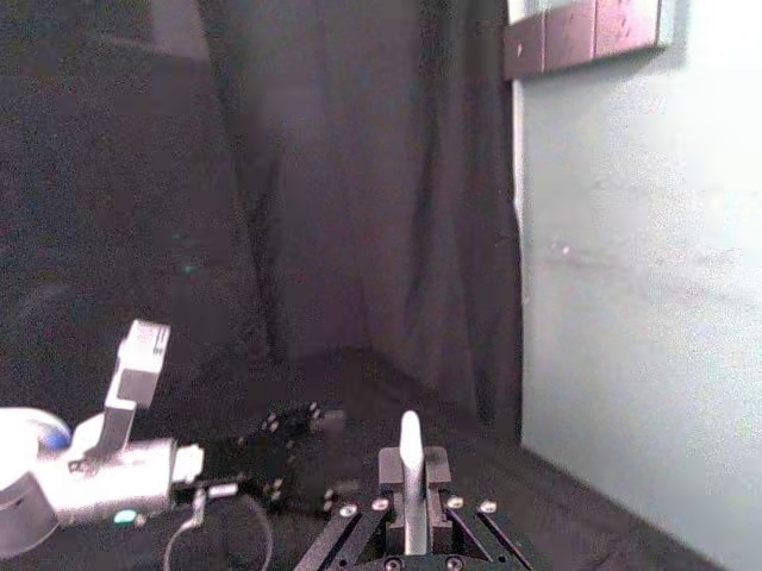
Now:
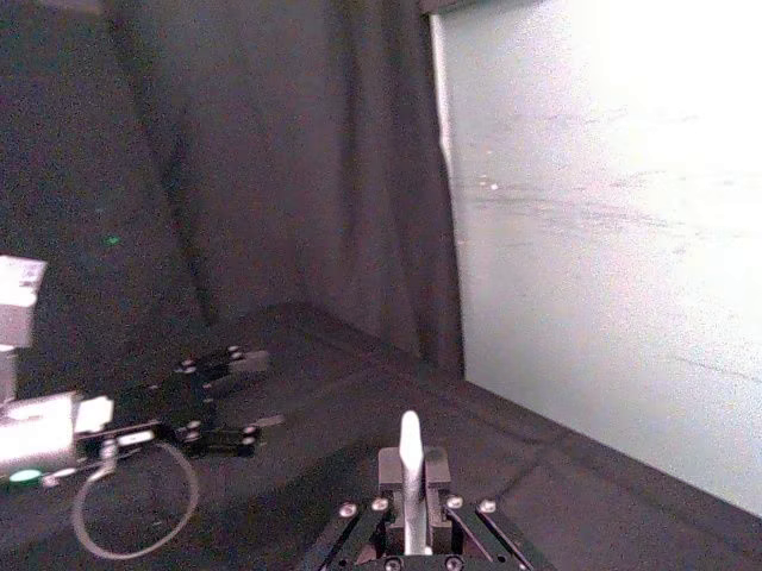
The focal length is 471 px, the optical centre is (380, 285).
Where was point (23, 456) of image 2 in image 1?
[127, 499]
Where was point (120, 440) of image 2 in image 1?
[210, 492]
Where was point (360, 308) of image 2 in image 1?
[420, 357]
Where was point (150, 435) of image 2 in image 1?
[235, 489]
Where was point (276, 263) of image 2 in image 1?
[344, 307]
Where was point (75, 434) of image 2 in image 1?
[172, 482]
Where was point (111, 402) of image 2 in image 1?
[202, 451]
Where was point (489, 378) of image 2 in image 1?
[547, 440]
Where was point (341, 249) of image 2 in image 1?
[406, 298]
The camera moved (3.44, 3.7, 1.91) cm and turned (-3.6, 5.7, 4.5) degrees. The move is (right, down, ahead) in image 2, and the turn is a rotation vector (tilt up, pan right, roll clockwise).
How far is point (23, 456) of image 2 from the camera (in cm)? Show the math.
In image 1: (127, 499)
Lens distortion: small
With the camera's turn undone = (127, 499) rotated by (3.6, -5.7, -4.5) degrees = (89, 497)
Shift in x = 89 − 23 = 66 px
Pixels from centre = 89 − 380 = -291 px
Depth = (focal length × move right − pixels from centre × move ahead) / shift = (471 × 3.44 − (-291) × 1.91) / 66 = (1620.24 − (-555.81)) / 66 = 2176.05 / 66 = 33.0 cm
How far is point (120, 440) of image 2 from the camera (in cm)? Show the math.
In image 1: (210, 492)
Lens distortion: small
With the camera's turn undone = (210, 492) rotated by (3.6, -5.7, -4.5) degrees = (177, 480)
Shift in x = 177 − 120 = 57 px
Pixels from centre = 177 − 380 = -203 px
Depth = (focal length × move right − pixels from centre × move ahead) / shift = (471 × 3.44 − (-203) × 1.91) / 57 = (1620.24 − (-387.73)) / 57 = 2007.97 / 57 = 35.2 cm
